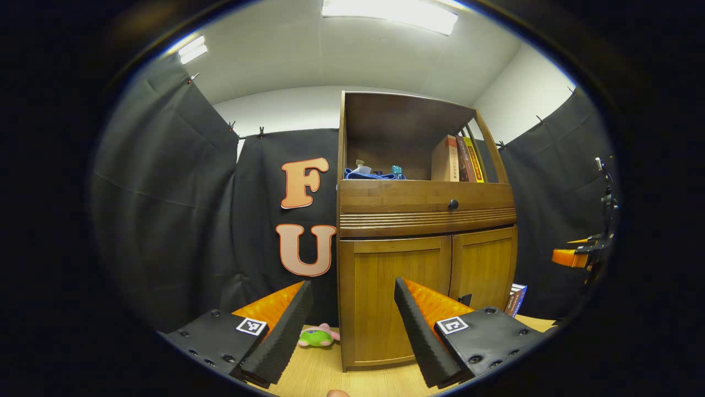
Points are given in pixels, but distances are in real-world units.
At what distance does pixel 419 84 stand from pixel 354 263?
2534 mm

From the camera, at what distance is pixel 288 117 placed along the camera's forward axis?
1740 mm

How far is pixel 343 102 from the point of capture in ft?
1.85

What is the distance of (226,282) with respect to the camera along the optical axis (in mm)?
613

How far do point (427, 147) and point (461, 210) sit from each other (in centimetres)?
58.2

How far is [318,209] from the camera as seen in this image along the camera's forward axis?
0.90 meters

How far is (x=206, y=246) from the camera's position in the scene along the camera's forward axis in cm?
57.6

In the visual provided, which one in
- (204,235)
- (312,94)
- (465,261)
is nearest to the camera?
(465,261)

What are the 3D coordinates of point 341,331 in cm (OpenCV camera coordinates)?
(-2.4, 36.5, 31.5)

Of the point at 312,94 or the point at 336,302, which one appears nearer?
the point at 336,302

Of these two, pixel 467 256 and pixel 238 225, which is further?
pixel 238 225

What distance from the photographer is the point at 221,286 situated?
1.870ft

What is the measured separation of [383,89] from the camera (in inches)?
74.26

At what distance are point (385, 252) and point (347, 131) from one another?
669 millimetres

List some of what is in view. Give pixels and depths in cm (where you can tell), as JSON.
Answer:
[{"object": "wooden shoe cabinet", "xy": [424, 218], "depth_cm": 38.3}, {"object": "book", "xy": [516, 300]}, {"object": "small dark handle", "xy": [465, 300], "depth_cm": 31.9}, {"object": "knob", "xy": [453, 205], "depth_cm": 38.2}, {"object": "green plush toy", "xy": [318, 336]}]

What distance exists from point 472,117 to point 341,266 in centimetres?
90.7

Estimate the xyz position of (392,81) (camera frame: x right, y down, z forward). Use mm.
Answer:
(543, -1771, 1778)

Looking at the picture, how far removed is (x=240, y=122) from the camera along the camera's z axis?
68.09 inches
